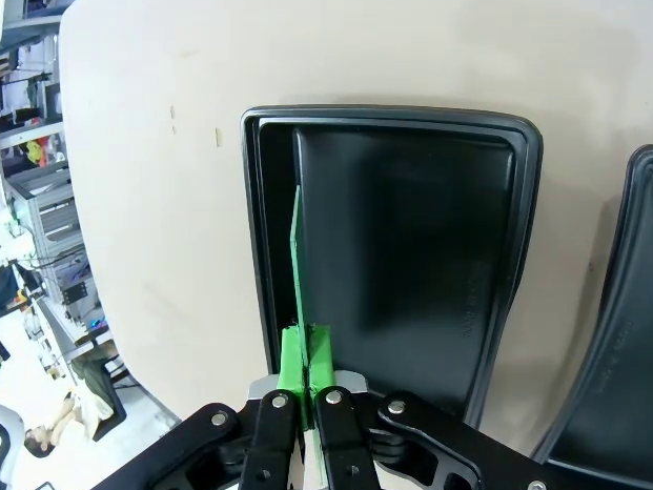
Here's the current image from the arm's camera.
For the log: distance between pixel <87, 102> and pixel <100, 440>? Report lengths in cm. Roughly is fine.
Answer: 306 centimeters
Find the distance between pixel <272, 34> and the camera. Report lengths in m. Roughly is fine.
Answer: 0.19 meters
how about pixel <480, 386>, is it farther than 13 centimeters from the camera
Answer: Yes
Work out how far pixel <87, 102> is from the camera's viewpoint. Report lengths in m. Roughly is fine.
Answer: 0.36 meters
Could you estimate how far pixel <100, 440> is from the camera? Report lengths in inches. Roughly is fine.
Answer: 94 inches
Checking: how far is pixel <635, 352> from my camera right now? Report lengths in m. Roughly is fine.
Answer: 0.13 meters
